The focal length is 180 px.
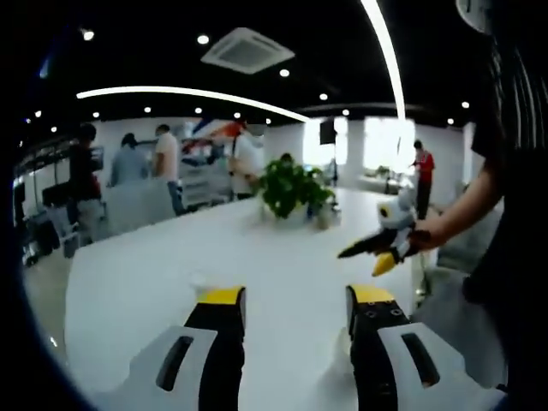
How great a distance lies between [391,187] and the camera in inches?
108.65

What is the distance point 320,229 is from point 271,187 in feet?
1.015

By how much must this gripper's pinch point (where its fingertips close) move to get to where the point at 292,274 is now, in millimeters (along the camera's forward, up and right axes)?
(397, -141, 5)

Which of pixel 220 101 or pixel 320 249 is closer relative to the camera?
pixel 320 249

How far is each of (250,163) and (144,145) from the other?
13.686 ft

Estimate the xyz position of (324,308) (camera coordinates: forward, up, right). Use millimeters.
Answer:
(383, -233, 77)

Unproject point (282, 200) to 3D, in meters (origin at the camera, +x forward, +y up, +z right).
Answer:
(0.814, 0.042, -0.039)

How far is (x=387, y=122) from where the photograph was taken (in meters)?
4.420

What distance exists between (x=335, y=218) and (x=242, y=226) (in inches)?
18.43

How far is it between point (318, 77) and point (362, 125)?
2.385 metres

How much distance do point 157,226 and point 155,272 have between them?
1.610ft

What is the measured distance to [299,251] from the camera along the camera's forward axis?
2.174 feet

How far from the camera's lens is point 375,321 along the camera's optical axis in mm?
71

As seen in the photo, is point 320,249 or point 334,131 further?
point 334,131

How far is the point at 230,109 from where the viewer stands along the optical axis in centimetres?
496.2

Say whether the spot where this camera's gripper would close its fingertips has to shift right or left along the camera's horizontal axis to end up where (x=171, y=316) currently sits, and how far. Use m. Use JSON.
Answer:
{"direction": "left", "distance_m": 0.280}

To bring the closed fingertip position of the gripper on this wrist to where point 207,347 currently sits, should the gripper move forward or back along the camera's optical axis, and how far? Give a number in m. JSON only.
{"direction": "back", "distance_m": 0.072}

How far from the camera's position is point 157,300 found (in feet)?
1.108

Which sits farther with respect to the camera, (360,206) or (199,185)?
(199,185)

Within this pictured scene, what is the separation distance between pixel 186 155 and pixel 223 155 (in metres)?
1.320

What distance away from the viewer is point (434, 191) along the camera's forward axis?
3.954m

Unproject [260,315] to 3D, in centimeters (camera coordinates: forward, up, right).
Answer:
(35.9, -23.8, -7.0)

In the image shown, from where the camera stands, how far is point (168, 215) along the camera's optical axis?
952 millimetres

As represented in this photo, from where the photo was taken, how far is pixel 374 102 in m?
3.744

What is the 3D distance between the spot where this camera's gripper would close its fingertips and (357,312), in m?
0.057

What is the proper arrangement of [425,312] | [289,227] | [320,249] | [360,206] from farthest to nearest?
[360,206]
[289,227]
[320,249]
[425,312]

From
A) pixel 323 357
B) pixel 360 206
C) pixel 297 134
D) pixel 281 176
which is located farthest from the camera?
pixel 297 134
